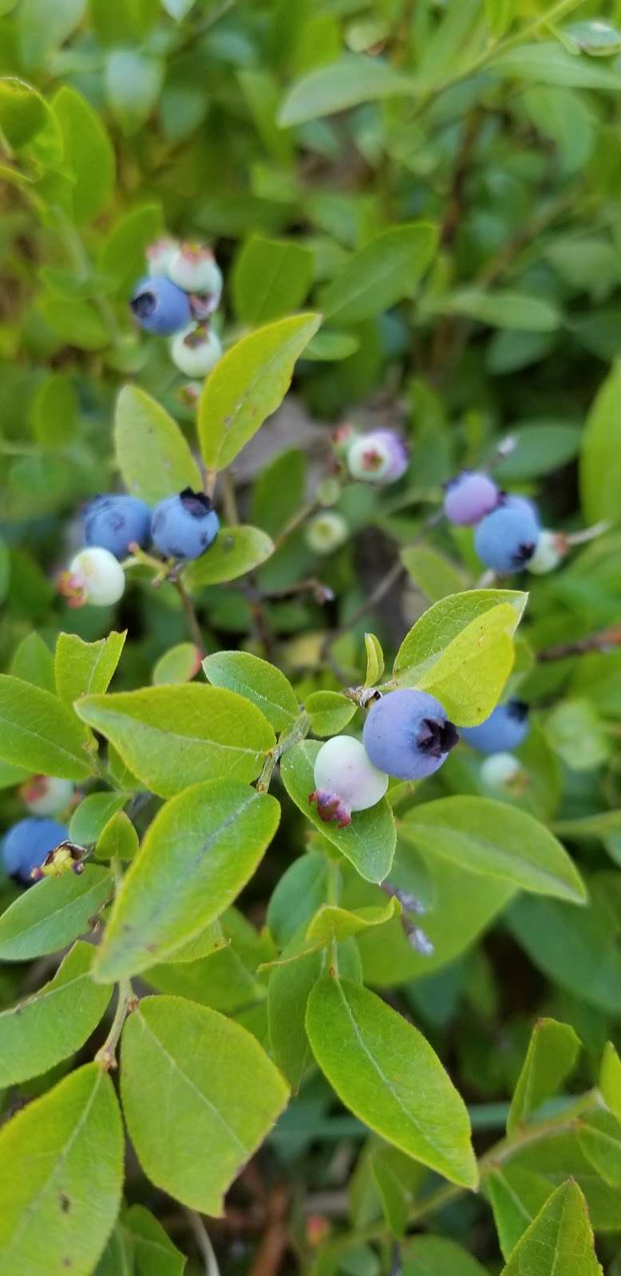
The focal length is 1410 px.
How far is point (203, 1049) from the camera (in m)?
0.14
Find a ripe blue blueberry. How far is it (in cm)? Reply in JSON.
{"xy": [408, 734], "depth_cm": 13.2}
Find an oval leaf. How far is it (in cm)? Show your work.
Location: (195, 1097)
Edge pixels: (176, 998), (219, 1215)
Span in pixels = √((219 - 176)² + (1215 - 998)²) = 221 px
Actual span ≈ 2.1 cm
Distance = focal length × actual span / span in pixels = 1410 × 2.1 / 221 = 13.4 cm
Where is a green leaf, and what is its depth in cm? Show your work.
Location: (391, 1077)
Edge pixels: (317, 986), (476, 1184)
Span in pixels = √((476 - 317)² + (1184 - 986)²) = 254 px
Actual span ≈ 2.6 cm
Distance = focal length × actual span / span in pixels = 1410 × 2.6 / 254 = 14.4 cm
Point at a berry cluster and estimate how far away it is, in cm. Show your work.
Location: (132, 533)
Edge pixels: (59, 582), (210, 502)
Span in pixels = √((210 - 59)² + (582 - 502)²) = 171 px
Actual span ≈ 2.1 cm
Distance = focal length × actual span / span in pixels = 1410 × 2.1 / 171 = 17.3 cm
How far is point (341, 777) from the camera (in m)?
0.14
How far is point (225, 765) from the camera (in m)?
0.14
